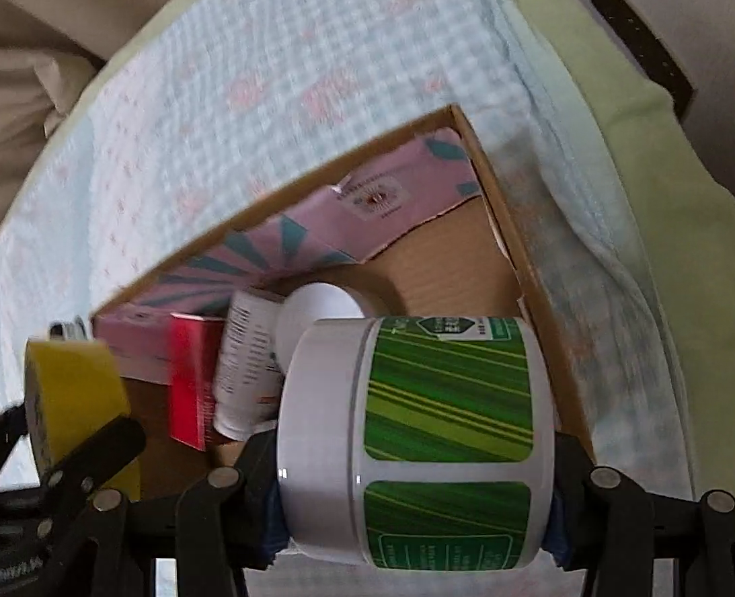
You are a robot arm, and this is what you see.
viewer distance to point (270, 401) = 26.8 cm
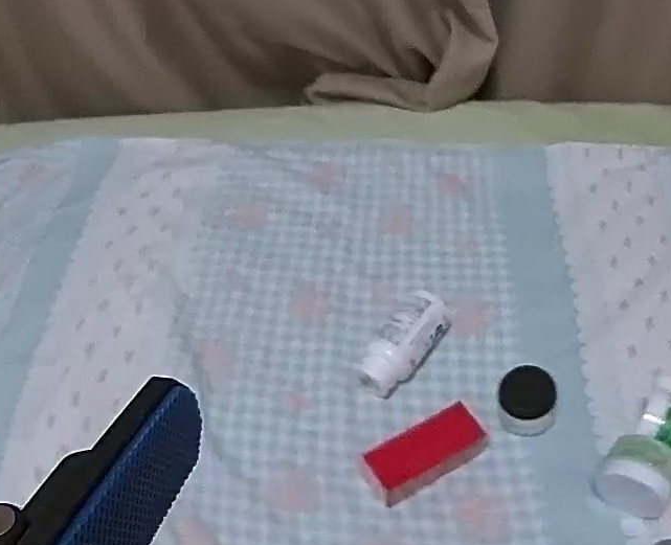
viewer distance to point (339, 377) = 61.3 cm
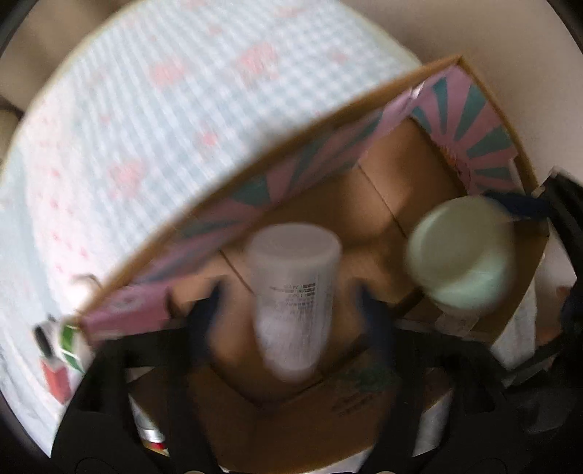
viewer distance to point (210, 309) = 9.7 cm
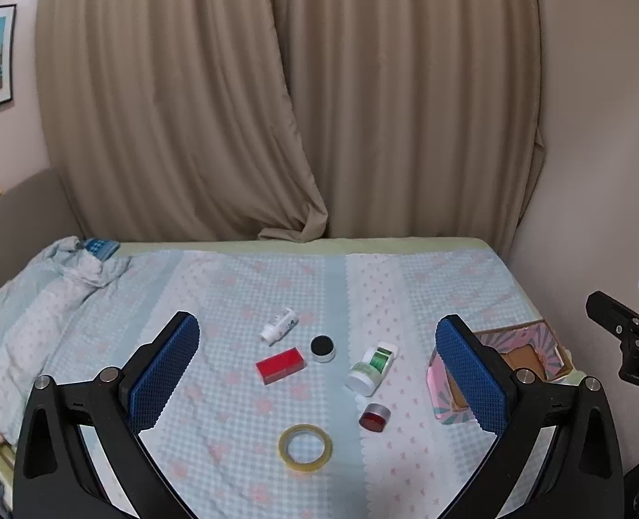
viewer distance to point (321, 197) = 93.9 cm
